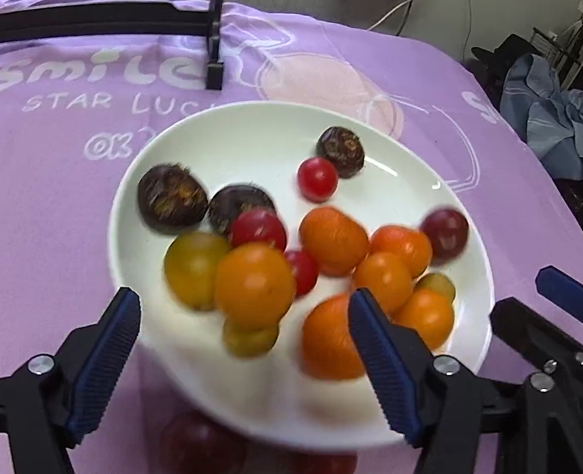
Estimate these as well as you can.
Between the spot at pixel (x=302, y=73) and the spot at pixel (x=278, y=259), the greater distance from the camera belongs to the spot at pixel (x=302, y=73).
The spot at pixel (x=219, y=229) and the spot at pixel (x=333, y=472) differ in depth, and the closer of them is the spot at pixel (x=333, y=472).
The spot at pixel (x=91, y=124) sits 25.1 cm from the camera.
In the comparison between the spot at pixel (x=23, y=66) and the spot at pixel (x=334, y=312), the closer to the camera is the spot at pixel (x=334, y=312).
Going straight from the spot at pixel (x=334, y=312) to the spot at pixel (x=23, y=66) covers 39.1 cm.
